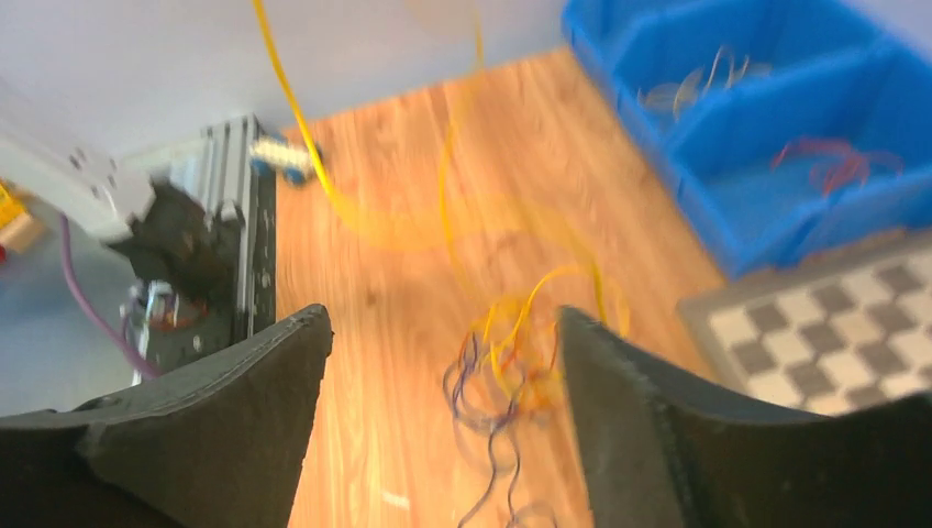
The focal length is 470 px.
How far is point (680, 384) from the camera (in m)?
0.084
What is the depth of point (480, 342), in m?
0.485
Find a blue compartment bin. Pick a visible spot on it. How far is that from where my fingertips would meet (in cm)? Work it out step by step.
Where the fingertips would meet: pixel (442, 318), depth ≈ 14.9 cm
Blue compartment bin: pixel (729, 176), depth ≈ 53.5 cm
Ahead = object depth - fingertip depth = 53.5 - 14.9 = 38.6 cm
Right of the fingertips ≈ 31.2 cm
Down from the fingertips ≈ -11.5 cm
Straight-line distance = sqrt(ahead^2 + right^2 + down^2) = sqrt(38.6^2 + 31.2^2 + (-11.5)^2) = 50.9 cm
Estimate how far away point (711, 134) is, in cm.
48.2
